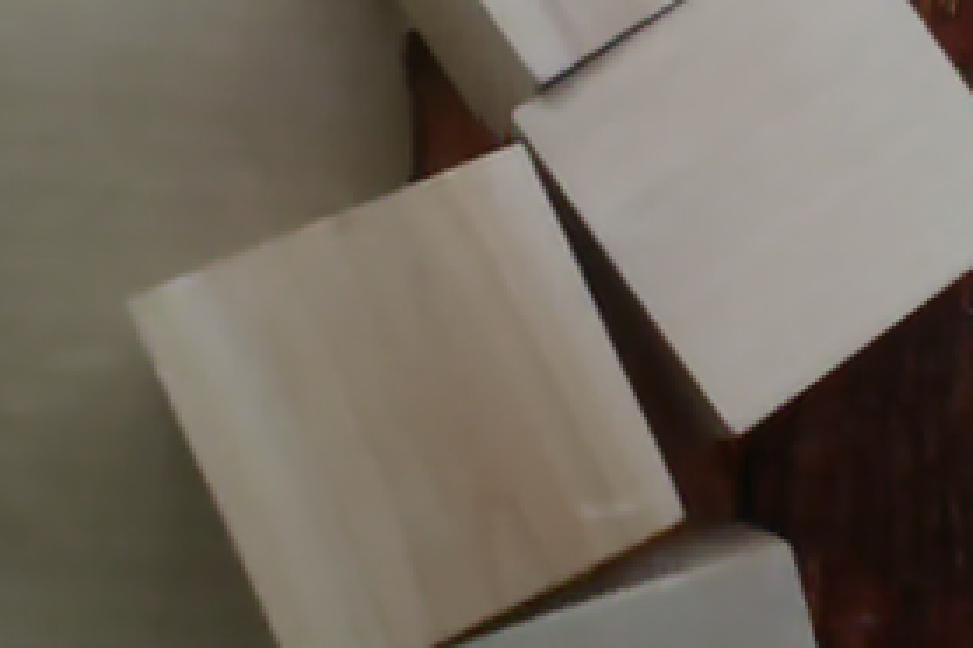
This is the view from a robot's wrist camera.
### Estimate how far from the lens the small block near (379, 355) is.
22.1 cm.

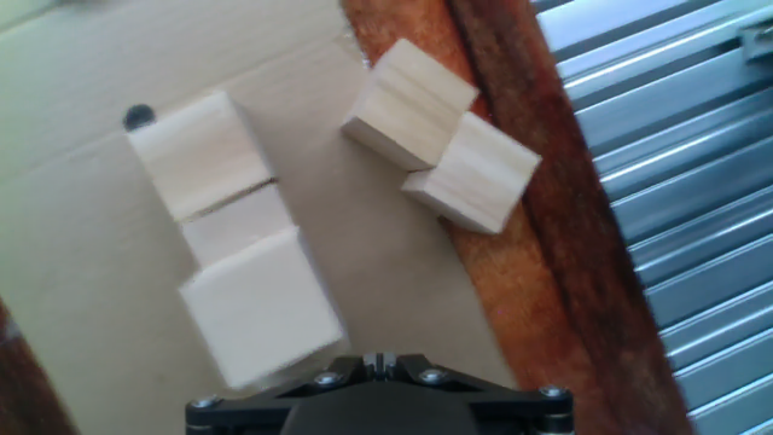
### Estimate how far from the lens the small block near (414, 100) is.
34.0 cm.

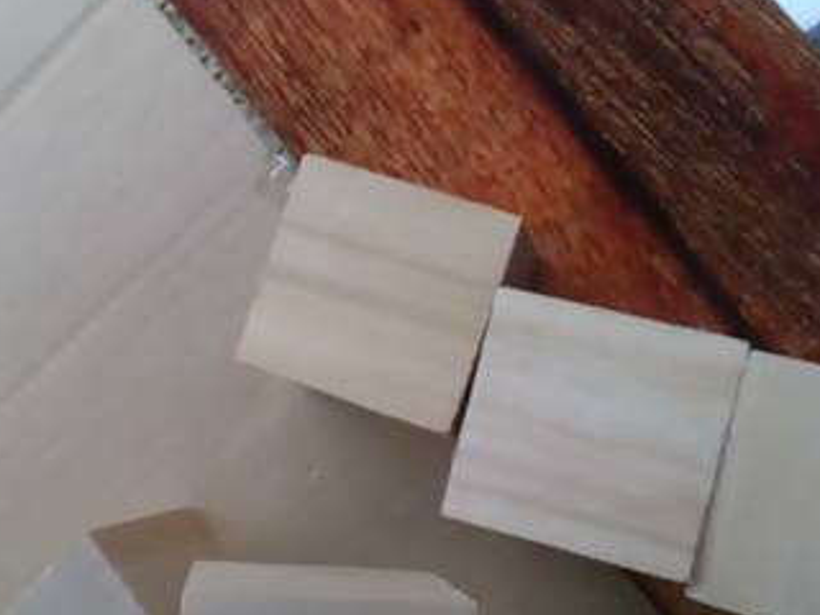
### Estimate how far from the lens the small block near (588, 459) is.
27.7 cm.

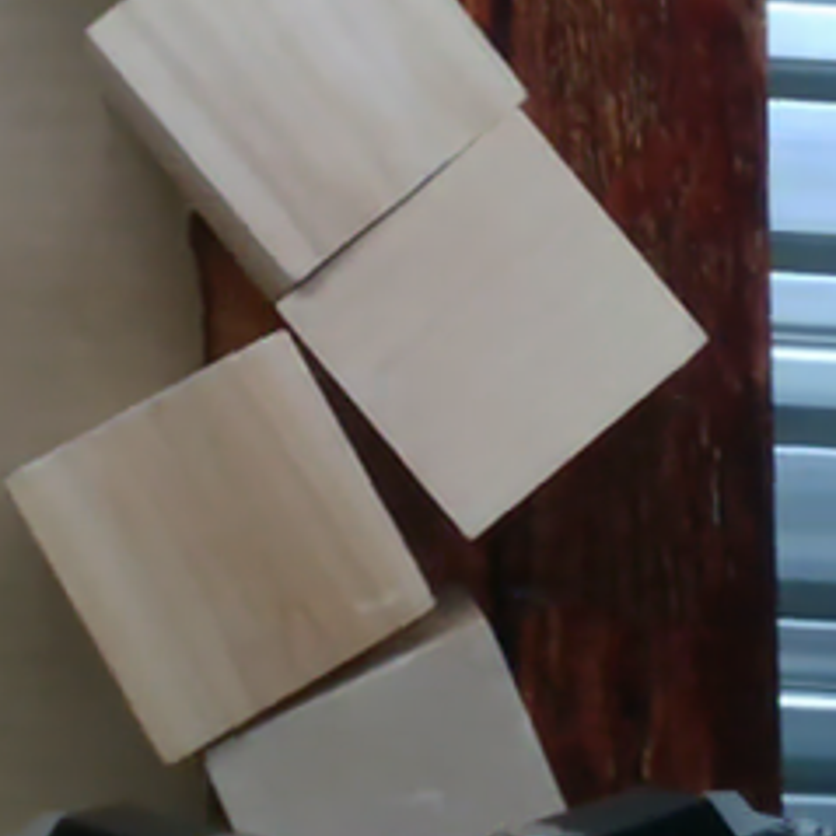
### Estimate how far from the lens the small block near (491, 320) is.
29.9 cm.

